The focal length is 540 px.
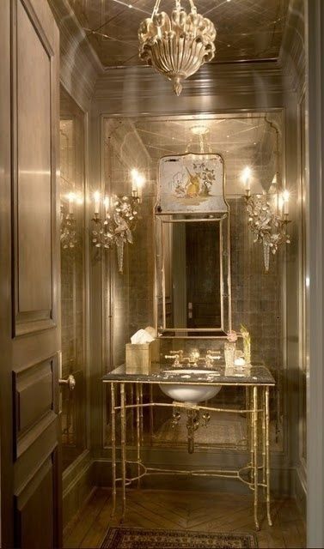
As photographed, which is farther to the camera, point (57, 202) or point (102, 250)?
point (102, 250)

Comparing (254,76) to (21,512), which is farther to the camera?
(254,76)

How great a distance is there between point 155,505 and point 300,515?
0.86 m

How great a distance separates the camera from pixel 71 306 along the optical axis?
3.31 metres

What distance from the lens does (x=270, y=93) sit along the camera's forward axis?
3.55m

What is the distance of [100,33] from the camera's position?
10.2ft

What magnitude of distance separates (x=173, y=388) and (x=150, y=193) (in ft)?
4.34

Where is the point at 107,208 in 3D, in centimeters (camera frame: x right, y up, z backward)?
(-37, 45, -367)

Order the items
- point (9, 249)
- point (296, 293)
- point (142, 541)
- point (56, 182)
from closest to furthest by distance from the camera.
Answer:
1. point (9, 249)
2. point (56, 182)
3. point (142, 541)
4. point (296, 293)

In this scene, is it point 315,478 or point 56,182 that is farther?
point 56,182

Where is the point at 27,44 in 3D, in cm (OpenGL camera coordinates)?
(-41, 69, -163)

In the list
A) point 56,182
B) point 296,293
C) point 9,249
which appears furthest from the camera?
point 296,293

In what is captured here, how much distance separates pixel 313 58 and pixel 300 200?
7.23 ft

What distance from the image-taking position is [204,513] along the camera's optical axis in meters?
3.21

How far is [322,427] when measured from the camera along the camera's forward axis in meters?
1.23

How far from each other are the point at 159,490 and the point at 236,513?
22.7 inches

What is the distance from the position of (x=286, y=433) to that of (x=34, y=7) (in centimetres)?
287

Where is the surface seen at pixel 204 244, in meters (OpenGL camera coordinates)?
(0.28, 0.20, -3.63)

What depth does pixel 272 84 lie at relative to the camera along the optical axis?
140 inches

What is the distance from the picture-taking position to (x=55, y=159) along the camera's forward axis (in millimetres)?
1948

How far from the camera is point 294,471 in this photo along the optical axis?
3461mm

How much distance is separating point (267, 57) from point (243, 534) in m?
2.84

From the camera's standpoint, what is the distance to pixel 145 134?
3.69 metres
